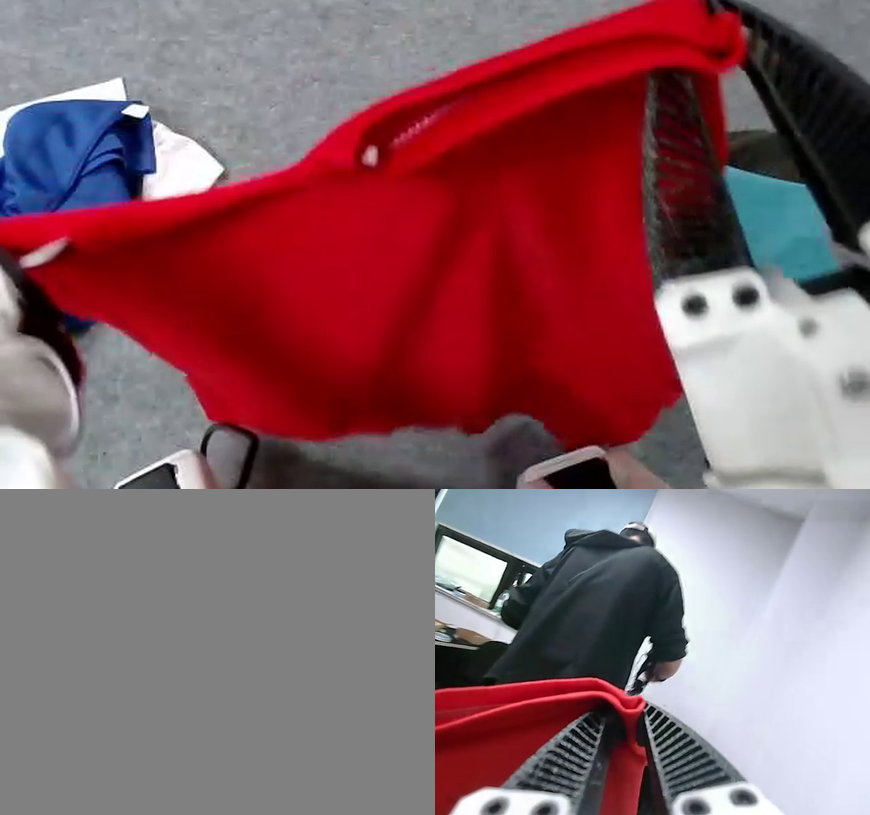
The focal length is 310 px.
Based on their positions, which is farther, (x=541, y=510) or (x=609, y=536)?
(x=541, y=510)

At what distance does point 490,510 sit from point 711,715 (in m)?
2.008

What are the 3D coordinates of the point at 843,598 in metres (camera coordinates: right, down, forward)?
(0.866, -0.218, 1.377)

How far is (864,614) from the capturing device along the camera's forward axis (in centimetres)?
125.3

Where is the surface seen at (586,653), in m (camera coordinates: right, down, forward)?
(-0.162, 0.015, 0.798)

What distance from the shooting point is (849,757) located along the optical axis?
3.508ft

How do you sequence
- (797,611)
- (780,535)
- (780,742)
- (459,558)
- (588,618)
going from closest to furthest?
(588,618) < (780,742) < (797,611) < (780,535) < (459,558)

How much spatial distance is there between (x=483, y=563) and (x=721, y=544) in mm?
1623

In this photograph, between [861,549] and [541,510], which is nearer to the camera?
[861,549]

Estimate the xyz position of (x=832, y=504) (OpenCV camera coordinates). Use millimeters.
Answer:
(990, -770, 1660)

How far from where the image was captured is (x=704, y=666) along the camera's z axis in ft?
6.295

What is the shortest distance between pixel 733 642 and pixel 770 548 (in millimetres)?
627

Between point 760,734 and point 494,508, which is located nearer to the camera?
point 760,734

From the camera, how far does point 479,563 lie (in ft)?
7.097

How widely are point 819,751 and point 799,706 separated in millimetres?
222

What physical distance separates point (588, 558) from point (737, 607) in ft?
4.215

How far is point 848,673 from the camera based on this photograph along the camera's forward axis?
120.5 cm

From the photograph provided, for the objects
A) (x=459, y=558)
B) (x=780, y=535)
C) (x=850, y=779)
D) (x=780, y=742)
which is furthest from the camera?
(x=459, y=558)

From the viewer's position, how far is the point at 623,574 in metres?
0.812

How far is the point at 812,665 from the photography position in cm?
138.6

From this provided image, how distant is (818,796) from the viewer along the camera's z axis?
1113 millimetres

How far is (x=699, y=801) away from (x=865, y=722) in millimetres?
1265

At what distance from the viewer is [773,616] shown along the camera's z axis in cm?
174.6
